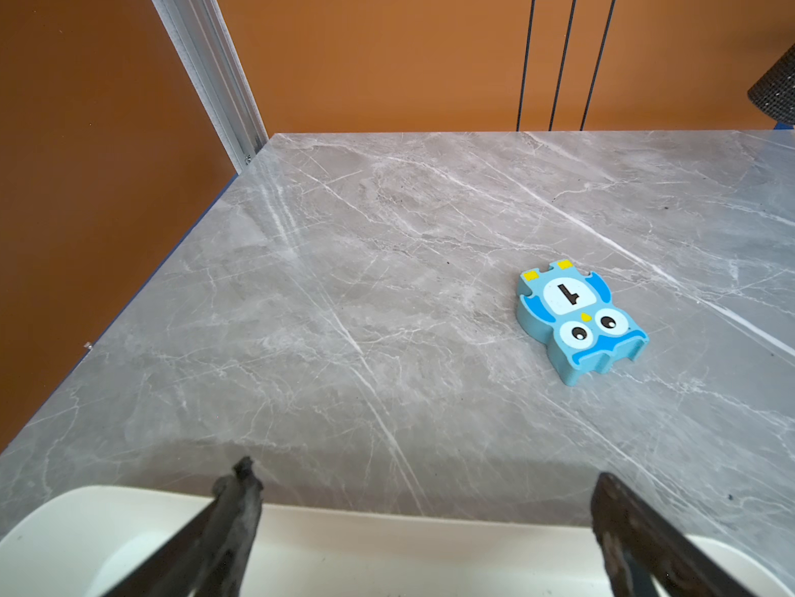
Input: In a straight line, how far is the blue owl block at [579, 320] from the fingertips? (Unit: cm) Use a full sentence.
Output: From the end effector fingertips to the blue owl block at [579, 320] it is 13.6 centimetres.
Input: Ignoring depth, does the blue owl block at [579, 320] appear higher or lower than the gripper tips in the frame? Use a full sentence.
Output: The blue owl block at [579, 320] is higher in the frame.
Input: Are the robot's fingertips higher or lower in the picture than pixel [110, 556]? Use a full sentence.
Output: In the picture, the robot's fingertips appear higher than pixel [110, 556].
